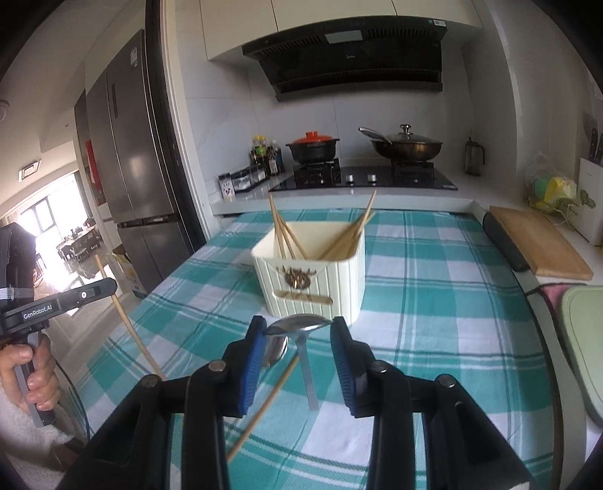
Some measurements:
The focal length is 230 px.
what depth is the surface at 332,101 at
Answer: About 1.029 m
With the surface at 357,435 as zero, what's the depth of the surface at 366,134?
Answer: About 0.437 m
depth of the surface at 418,340
Answer: About 0.298 m
